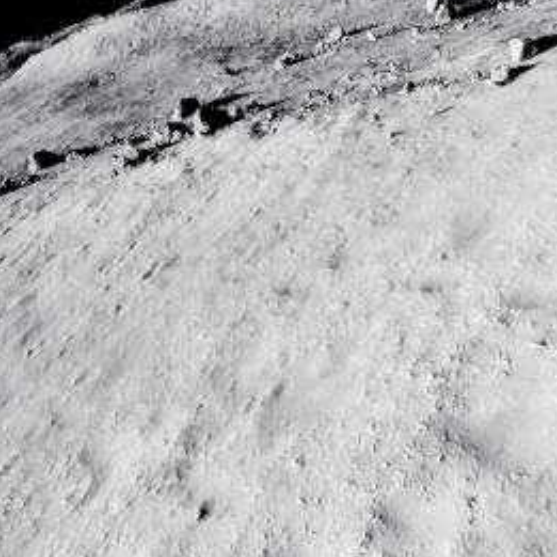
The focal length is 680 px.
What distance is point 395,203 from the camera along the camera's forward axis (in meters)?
12.4

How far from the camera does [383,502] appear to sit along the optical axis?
6.48m

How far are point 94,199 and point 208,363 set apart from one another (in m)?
17.8

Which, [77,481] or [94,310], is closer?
[77,481]

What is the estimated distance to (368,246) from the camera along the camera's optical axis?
37.5ft

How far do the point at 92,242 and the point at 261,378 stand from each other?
40.0 ft

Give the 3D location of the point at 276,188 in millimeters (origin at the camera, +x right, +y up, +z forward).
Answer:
(-168, 2121, 16692)

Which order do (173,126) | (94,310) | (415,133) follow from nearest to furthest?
(94,310) < (415,133) < (173,126)

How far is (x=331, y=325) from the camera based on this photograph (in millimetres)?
9706

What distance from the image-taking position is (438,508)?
20.2ft

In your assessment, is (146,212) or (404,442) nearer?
(404,442)

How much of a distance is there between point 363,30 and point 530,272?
51057mm

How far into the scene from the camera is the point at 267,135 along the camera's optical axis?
77.4 feet

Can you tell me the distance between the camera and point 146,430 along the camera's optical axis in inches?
366

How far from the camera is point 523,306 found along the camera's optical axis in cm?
821

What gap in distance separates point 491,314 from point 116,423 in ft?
17.4

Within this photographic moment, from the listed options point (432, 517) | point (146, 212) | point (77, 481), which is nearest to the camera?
point (432, 517)

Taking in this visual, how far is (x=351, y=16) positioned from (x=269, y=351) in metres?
64.8

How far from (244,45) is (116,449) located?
70.2m

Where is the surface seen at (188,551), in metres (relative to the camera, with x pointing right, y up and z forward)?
(-0.95, -2.83, 6.89)

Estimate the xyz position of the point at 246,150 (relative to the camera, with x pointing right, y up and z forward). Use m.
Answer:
(-1.20, 4.17, 22.76)

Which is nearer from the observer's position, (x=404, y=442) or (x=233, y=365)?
(x=404, y=442)

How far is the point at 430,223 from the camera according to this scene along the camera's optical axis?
1114cm
